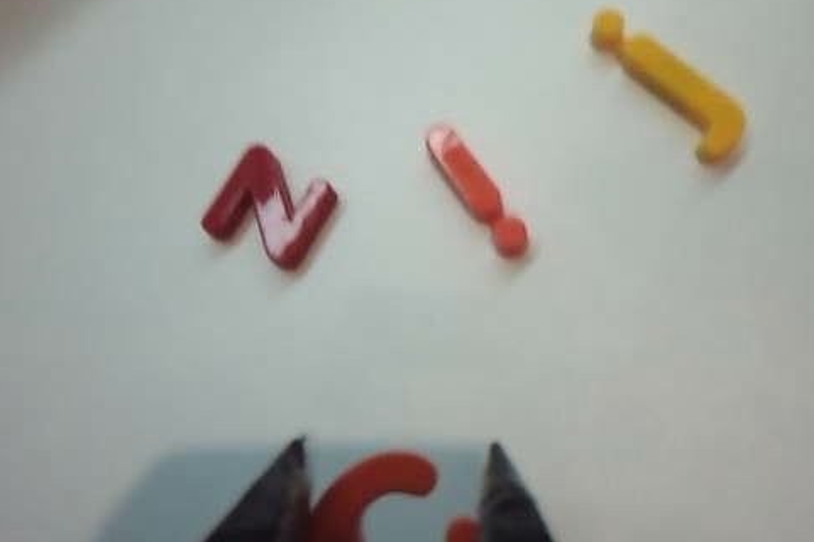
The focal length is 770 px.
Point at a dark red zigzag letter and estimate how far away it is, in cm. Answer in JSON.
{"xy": [290, 227], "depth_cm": 16.0}
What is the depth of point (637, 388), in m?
0.147
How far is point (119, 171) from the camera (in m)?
0.175
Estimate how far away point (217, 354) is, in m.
0.157
